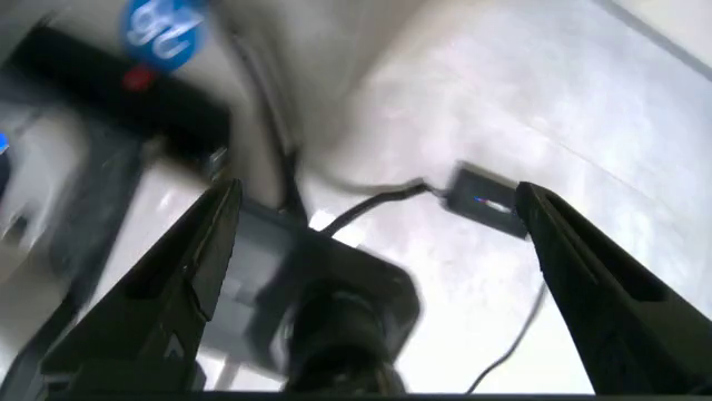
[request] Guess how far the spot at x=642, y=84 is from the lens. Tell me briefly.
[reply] About 31.7 inches.
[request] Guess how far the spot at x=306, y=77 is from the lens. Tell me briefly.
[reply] About 29.6 inches.
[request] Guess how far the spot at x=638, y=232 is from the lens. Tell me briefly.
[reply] About 35.1 inches.
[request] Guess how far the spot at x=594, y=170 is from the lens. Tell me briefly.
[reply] About 33.4 inches.
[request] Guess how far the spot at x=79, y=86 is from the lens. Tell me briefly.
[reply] About 19.0 inches.
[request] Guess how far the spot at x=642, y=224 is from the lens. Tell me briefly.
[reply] About 35.0 inches.
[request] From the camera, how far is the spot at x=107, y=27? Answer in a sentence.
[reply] The camera is 18.8 inches from the spot at x=107, y=27.
